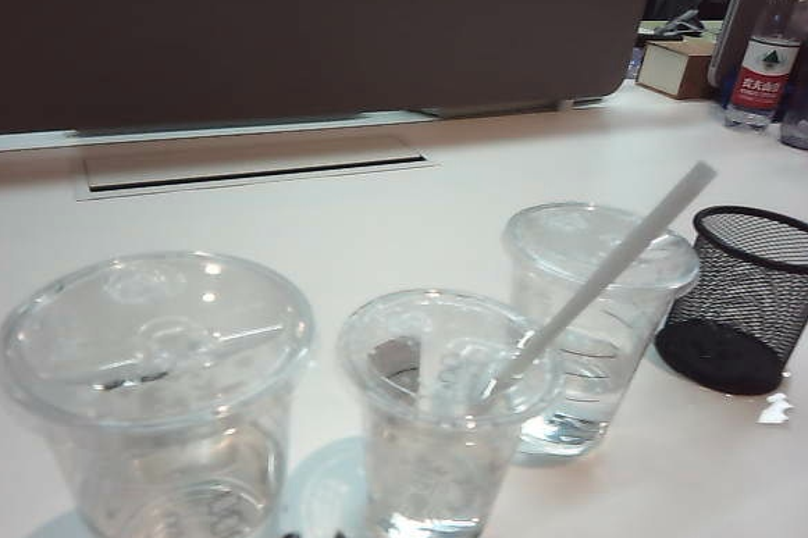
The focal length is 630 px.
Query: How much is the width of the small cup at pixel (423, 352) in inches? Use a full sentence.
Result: To grasp the small cup at pixel (423, 352), the gripper must open about 3.1 inches.
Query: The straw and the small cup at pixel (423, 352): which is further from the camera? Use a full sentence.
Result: Looking at the straw and the small cup at pixel (423, 352), the one further back is the small cup.
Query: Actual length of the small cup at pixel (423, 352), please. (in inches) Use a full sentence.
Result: The length of the small cup at pixel (423, 352) is about 4.4 inches.
